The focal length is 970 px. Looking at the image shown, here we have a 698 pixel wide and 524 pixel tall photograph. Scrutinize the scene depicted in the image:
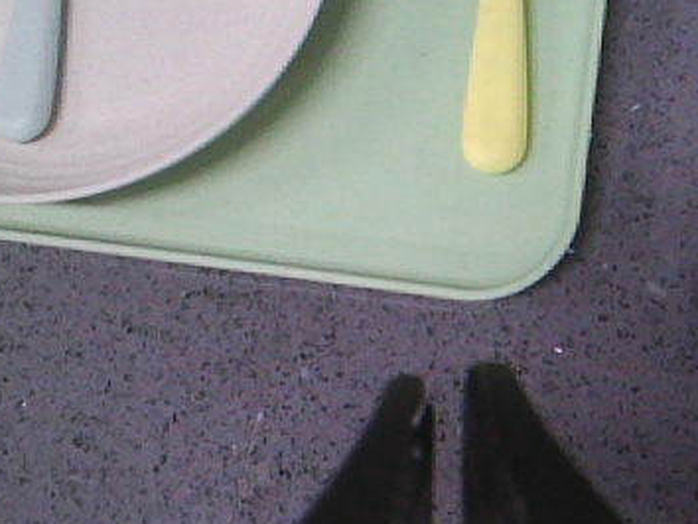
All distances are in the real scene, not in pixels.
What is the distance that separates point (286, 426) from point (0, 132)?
143 mm

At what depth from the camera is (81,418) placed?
0.33 metres

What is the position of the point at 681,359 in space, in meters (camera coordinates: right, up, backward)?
(0.105, -0.031, -0.303)

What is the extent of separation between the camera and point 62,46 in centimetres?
35.8

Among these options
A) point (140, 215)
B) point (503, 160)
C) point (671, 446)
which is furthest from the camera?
point (140, 215)

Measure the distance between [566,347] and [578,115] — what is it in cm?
7.7

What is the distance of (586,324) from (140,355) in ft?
0.48

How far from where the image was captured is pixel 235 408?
32.5cm

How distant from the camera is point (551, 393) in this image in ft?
1.01

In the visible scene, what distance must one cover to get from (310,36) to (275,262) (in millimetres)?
85

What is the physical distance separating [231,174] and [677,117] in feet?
0.51

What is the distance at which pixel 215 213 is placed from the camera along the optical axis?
1.114ft

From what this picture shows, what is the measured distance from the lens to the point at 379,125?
0.34 meters

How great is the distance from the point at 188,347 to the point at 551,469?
25.4 centimetres

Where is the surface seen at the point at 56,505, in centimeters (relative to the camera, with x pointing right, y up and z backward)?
(-9.2, -7.6, -32.9)

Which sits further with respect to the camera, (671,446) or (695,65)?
(695,65)

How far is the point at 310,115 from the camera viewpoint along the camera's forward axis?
0.34 meters

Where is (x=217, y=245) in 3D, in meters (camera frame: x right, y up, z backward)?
(-0.044, 0.006, -0.335)

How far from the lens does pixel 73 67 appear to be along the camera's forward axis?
1.166 ft

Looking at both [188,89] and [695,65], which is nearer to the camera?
[695,65]

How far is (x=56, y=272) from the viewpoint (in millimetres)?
348

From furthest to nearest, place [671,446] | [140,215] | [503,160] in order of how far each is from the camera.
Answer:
[140,215], [503,160], [671,446]

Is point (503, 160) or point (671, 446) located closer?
point (671, 446)
